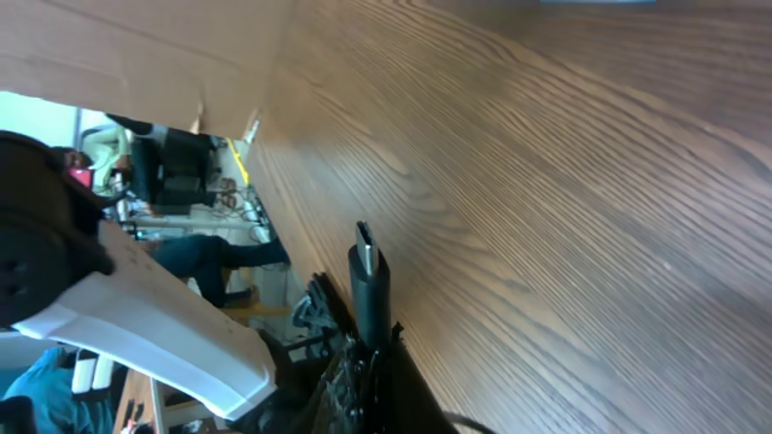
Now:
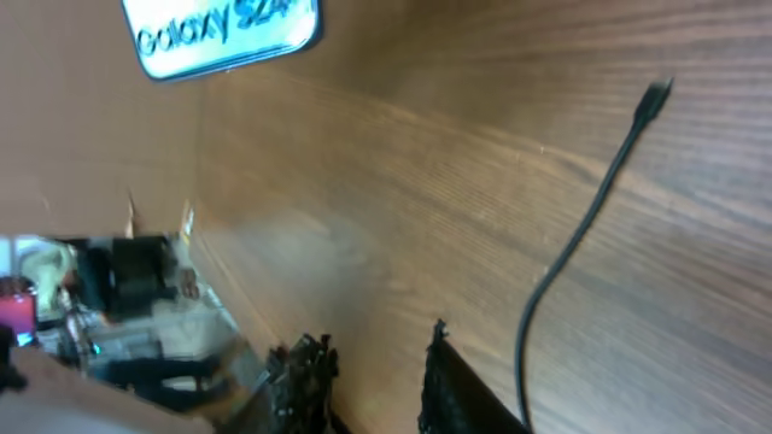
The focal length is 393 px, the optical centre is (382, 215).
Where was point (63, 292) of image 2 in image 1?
[116, 174]
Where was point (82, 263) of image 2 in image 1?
[136, 151]
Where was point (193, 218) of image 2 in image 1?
[257, 128]
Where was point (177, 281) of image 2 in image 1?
[218, 188]
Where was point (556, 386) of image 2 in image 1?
[639, 390]
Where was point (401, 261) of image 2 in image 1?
[484, 218]
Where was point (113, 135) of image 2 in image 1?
[198, 24]
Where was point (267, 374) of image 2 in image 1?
[307, 296]
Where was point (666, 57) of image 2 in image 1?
out of view
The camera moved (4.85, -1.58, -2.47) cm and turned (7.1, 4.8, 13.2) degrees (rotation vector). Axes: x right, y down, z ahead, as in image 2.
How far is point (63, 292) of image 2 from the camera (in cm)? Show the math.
Same point in image 1: (116, 174)
Lens distortion: small
With the camera's turn undone = (116, 174) rotated by (-7.1, -4.8, -13.2) degrees = (67, 291)
Shift in x = 67 - 63 = 4 px, too small to triangulate
Depth by eye ~ 297.7 cm
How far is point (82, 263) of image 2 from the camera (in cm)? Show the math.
Same point in image 1: (136, 151)
Lens distortion: small
With the camera's turn undone = (136, 151) rotated by (-7.1, -4.8, -13.2) degrees = (86, 262)
Shift in x = 86 - 82 = 4 px, too small to triangulate
Depth by eye ~ 295.7 cm
